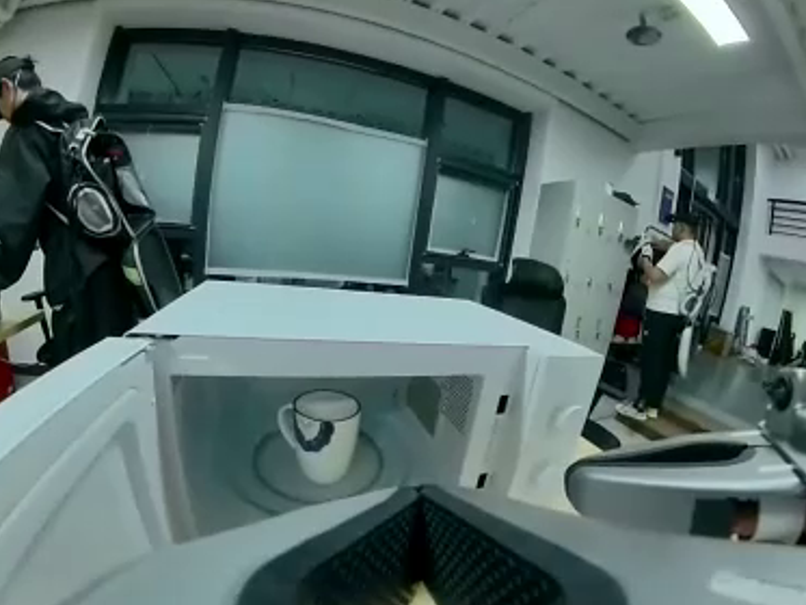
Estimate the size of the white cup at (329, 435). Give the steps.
Actual span ≈ 9.5 cm
Endpoints: (306, 393), (346, 465)
Span in the image = sqrt((346 - 306)^2 + (465 - 393)^2) = 82 px
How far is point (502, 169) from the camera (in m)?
2.720
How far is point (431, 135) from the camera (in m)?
2.433
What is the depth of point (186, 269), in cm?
209.3
